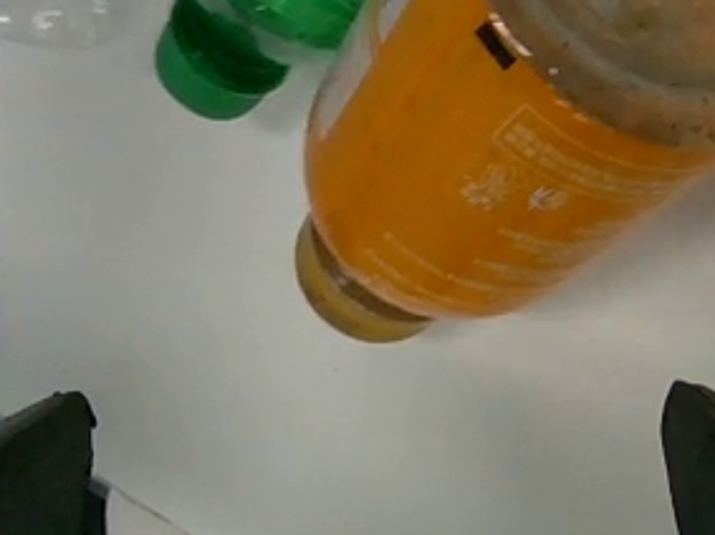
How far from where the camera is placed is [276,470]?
0.33m

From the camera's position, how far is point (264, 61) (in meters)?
0.24

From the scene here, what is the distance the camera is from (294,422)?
0.31m

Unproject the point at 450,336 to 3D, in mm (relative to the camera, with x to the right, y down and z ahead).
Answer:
(24, 18, 256)

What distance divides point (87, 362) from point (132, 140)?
10.7 centimetres

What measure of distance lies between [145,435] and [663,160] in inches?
11.22

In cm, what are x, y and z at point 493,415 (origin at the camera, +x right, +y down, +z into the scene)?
(3.5, 3.8, 25.3)

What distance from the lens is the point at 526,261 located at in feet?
0.55

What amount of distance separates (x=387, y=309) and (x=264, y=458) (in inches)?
5.08

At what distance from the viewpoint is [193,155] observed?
12.42 inches

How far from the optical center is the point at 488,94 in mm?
139

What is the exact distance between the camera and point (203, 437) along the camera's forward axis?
1.160 ft

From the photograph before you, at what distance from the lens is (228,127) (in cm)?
29.9

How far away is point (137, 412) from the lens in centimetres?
38.3

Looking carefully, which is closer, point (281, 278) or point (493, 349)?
point (493, 349)

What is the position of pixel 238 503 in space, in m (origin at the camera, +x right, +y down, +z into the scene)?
(-0.041, 0.082, 0.349)

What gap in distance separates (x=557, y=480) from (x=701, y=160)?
0.12 metres

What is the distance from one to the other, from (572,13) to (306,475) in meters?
0.21

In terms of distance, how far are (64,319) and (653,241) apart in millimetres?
269
